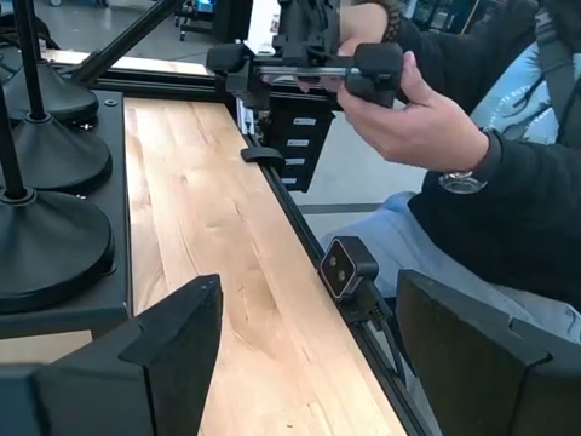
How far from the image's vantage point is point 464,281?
0.510 meters

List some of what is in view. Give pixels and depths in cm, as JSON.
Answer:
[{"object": "person", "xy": [516, 158], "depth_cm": 35.2}]

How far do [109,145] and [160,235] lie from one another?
16.0 centimetres

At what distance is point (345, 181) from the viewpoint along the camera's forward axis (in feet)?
7.817

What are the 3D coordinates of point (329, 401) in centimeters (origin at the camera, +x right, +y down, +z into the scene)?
(2.9, 13.7, 29.2)

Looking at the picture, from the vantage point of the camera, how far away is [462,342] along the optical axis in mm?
76

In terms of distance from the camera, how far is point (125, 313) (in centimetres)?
15.9

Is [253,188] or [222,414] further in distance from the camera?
[253,188]

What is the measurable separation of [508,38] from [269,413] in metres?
0.521

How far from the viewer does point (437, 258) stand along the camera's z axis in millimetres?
532

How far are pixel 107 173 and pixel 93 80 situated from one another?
0.448m

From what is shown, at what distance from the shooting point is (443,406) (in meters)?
0.083

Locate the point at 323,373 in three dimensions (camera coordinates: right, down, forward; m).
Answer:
(0.026, 0.123, 0.310)

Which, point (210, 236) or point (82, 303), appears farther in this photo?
point (210, 236)

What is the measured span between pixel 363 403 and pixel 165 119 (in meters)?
0.471

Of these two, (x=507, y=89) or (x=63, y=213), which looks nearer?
(x=63, y=213)

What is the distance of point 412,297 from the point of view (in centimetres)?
9.6

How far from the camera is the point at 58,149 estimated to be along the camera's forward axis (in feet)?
0.661
